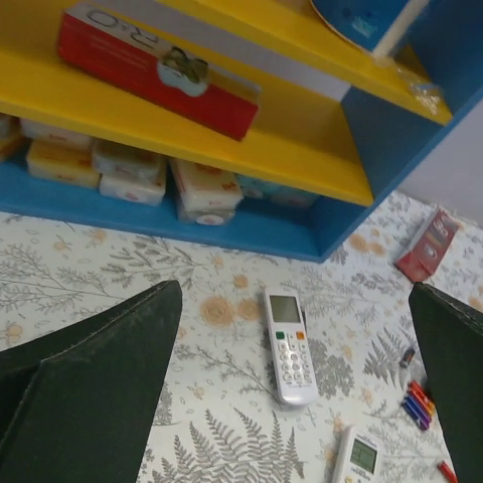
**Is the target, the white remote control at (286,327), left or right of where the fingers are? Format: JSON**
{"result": "left"}

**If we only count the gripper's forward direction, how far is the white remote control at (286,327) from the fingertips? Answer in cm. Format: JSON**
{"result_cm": 14.0}

